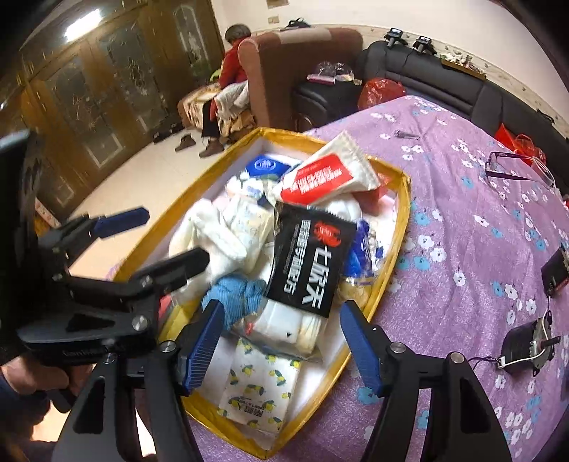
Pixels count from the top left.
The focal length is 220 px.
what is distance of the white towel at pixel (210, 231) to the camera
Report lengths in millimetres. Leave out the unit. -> 167
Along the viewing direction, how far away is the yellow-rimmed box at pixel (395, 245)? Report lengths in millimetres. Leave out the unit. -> 186
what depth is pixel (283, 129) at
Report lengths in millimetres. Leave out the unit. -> 1304
